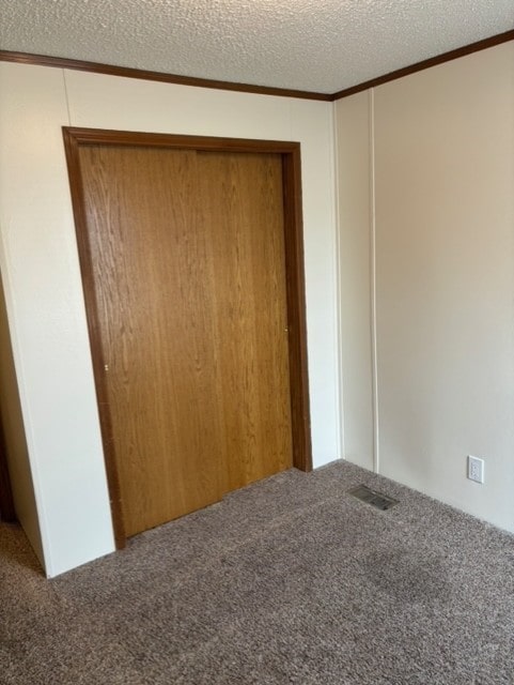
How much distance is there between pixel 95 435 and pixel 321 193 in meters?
1.91

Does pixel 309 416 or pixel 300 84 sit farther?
pixel 309 416

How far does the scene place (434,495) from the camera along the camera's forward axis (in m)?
2.93

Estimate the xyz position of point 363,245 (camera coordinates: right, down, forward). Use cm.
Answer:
(63, -57, 310)

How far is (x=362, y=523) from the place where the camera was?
9.00 feet

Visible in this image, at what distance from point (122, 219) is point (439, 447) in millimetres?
2045

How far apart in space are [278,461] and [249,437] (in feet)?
1.02

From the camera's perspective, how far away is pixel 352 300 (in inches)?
128

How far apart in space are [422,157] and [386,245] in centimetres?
50

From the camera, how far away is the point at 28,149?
2.20 m

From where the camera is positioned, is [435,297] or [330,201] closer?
[435,297]

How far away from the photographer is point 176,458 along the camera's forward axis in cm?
287

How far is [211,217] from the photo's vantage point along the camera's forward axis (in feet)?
9.47

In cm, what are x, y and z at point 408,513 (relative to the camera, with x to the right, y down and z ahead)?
(81, 91, 282)

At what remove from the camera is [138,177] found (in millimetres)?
2568

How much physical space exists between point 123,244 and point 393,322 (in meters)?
1.54

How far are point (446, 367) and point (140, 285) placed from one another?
5.35 ft

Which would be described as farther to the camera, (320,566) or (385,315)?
(385,315)

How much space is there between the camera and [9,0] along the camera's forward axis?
1689 mm

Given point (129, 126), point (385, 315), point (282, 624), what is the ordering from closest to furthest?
point (282, 624) < point (129, 126) < point (385, 315)

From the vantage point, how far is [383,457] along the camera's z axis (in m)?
3.22

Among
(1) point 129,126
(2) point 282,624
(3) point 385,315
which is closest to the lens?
(2) point 282,624

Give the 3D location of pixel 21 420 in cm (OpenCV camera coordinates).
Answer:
(-104, 34, 233)
